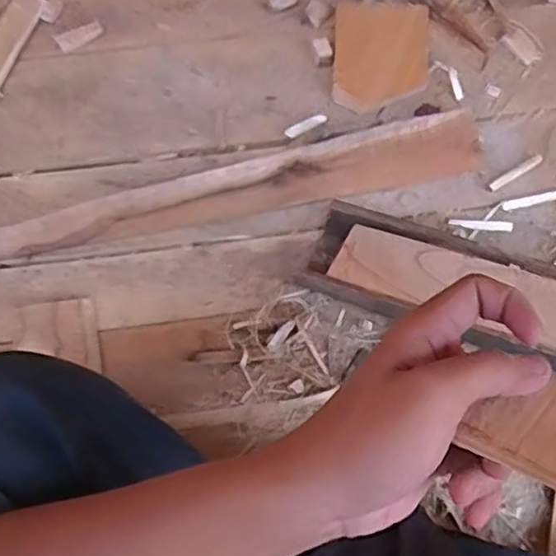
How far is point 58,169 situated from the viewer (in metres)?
0.651

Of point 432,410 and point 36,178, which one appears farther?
point 36,178

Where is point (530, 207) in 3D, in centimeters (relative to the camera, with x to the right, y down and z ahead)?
(24.2, -6.8, 62.6)

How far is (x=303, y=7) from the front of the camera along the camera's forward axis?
27.05 inches

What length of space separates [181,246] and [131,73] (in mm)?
191

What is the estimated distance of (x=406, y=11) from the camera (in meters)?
0.678

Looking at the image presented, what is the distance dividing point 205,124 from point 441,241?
26.0 centimetres

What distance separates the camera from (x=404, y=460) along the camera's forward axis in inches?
9.60

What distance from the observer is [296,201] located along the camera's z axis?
626 millimetres

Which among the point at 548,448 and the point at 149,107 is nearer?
the point at 548,448

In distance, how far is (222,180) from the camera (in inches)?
24.21

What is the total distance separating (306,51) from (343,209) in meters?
0.181

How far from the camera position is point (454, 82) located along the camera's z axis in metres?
0.658

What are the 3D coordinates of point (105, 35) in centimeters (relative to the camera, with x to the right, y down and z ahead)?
(-17.7, -25.0, 68.3)

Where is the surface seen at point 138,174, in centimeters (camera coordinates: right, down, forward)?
(-13.6, -10.2, 64.8)

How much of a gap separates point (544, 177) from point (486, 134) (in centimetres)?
7.1

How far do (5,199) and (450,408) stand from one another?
1.750 feet

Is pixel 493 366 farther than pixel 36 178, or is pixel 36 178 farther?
pixel 36 178

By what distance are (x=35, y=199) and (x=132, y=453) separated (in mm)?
355

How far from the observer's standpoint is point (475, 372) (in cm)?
24.3

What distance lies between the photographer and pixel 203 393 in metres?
0.597
